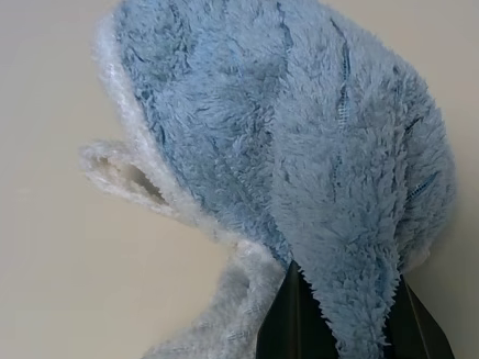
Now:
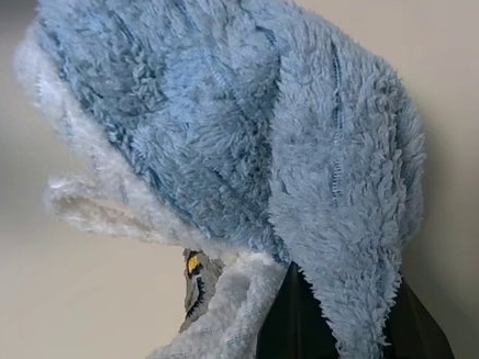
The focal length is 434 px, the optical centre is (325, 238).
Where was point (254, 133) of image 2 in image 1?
moved
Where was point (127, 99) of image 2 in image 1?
moved
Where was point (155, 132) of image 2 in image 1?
moved
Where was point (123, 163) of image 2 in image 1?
moved
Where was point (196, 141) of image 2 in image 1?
moved
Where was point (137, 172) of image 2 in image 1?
moved
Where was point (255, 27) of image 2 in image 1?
moved
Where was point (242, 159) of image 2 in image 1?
moved
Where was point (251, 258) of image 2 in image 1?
moved
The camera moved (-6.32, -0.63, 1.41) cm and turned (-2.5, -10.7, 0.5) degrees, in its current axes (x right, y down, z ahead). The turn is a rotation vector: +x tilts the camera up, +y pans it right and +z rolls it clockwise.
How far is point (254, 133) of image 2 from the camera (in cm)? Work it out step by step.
In image 1: it moved, so can't triangulate
Estimated depth ~ 10.8 cm
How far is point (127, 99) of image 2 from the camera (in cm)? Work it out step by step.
In image 1: it moved, so can't triangulate
Estimated depth ~ 10.3 cm
